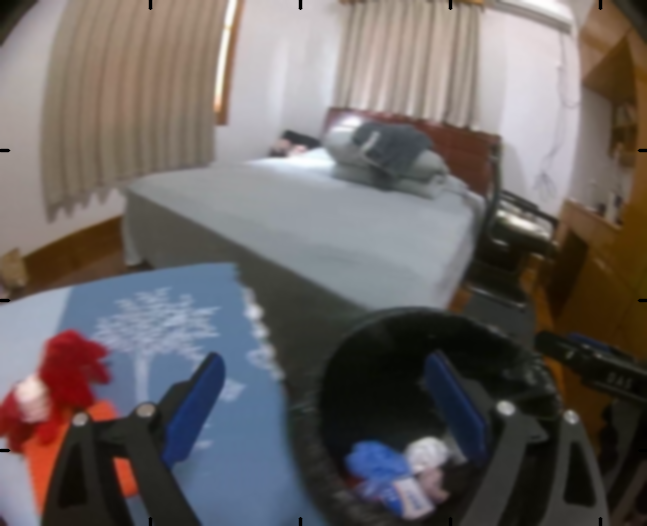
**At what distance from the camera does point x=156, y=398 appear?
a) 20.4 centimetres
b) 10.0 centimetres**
a)

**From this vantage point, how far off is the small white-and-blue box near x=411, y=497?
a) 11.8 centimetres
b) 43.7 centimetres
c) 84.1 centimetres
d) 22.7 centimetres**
d)

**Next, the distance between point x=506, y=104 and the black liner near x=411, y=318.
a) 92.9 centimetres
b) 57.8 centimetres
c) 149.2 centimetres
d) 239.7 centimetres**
d)

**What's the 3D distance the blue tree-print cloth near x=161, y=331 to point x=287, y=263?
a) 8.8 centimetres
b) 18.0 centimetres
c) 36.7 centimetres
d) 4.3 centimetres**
c)

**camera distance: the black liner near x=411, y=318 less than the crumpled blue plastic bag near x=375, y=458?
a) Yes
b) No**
b)

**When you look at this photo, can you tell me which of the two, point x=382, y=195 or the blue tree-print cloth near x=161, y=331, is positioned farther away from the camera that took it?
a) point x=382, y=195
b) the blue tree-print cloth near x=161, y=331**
a)

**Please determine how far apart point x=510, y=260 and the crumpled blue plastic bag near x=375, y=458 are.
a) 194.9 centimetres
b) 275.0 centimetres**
a)

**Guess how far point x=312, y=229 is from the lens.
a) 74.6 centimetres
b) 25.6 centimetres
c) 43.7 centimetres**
a)

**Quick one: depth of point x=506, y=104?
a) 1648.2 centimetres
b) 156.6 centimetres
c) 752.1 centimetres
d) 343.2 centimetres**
b)

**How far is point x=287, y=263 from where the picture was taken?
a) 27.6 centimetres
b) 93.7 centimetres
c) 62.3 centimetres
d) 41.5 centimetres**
c)

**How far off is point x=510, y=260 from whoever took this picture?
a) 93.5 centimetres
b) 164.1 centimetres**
b)

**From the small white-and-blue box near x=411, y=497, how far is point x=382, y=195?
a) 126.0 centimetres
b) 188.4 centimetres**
a)

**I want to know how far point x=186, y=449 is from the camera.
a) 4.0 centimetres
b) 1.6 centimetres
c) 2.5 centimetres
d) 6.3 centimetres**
d)

